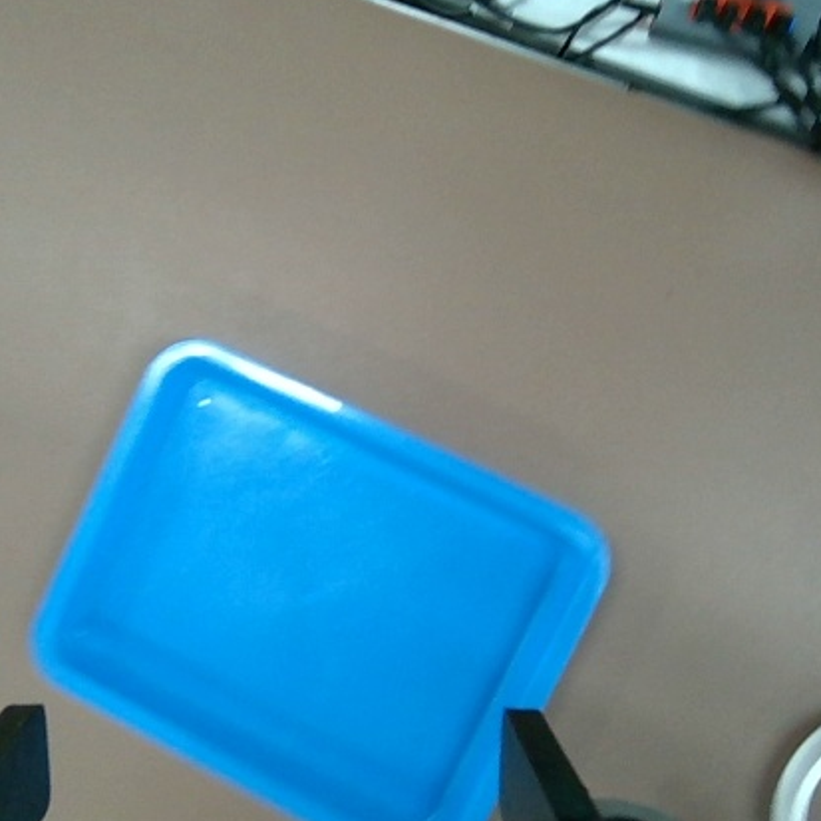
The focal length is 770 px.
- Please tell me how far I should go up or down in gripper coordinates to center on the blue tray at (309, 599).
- Down: 0.069 m
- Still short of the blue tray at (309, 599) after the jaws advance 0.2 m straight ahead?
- Yes
